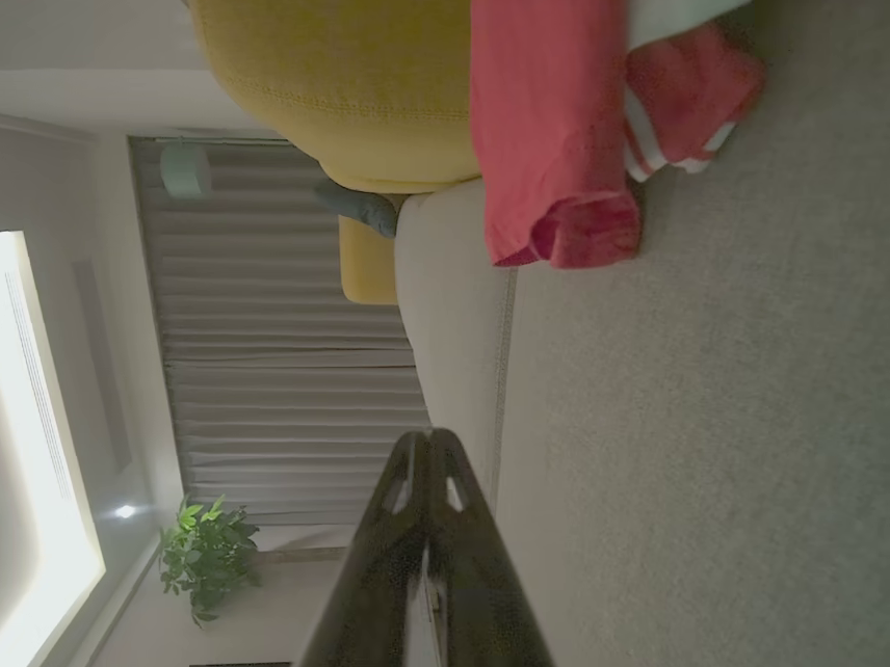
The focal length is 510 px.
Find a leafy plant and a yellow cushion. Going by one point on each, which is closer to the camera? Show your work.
Leafy plant: at (207, 555), depth ≈ 350.2 cm
Yellow cushion: at (364, 248), depth ≈ 279.6 cm
Depths: 279.6 < 350.2
Answer: yellow cushion
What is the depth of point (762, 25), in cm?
14.1
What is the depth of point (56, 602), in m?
3.26
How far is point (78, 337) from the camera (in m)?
3.33
